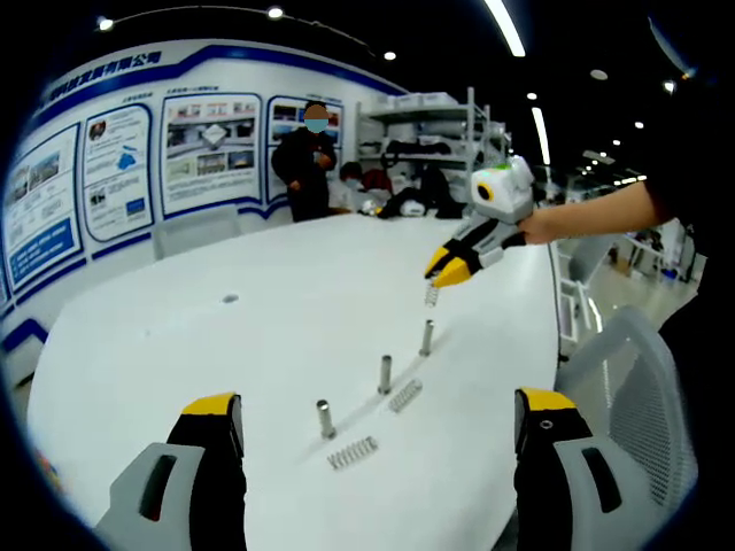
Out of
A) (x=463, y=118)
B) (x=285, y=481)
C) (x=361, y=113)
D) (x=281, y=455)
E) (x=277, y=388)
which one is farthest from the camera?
(x=361, y=113)

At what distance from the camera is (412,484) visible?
16.9 cm

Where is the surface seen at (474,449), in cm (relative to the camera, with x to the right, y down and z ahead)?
(10.9, 18.1, 20.0)

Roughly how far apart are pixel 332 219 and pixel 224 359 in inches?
41.93

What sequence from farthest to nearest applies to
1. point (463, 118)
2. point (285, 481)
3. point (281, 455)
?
point (463, 118) > point (281, 455) > point (285, 481)

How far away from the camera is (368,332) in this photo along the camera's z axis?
1.307 feet

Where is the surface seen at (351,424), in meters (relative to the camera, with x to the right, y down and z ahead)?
(-0.024, 0.159, 0.238)

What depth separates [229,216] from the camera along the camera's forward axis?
933 mm

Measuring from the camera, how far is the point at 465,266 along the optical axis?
279 millimetres

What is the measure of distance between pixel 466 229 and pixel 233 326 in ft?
1.38

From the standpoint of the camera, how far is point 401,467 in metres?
0.19

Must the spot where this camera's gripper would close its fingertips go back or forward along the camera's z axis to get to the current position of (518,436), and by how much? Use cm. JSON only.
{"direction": "back", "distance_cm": 4.1}

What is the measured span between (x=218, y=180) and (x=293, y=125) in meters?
0.93

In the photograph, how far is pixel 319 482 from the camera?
16.9 centimetres

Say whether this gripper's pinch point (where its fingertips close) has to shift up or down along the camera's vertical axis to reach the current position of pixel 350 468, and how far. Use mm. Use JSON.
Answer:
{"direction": "down", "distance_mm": 125}

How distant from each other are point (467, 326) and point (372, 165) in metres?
2.90

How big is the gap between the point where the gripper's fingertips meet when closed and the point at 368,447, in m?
0.15

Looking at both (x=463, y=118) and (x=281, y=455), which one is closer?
(x=281, y=455)

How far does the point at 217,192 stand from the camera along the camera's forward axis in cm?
170.2

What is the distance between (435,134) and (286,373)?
329.3 centimetres

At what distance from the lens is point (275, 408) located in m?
0.25

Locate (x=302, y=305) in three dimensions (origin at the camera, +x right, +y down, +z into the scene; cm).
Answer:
(-13.9, 4.8, 46.4)

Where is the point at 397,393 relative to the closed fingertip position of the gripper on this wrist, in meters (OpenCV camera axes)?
(0.027, 0.082, 0.167)

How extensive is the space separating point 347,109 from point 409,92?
1.44 metres

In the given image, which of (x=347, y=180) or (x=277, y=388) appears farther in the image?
(x=347, y=180)

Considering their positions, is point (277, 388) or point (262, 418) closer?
point (262, 418)

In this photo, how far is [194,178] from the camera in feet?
4.88
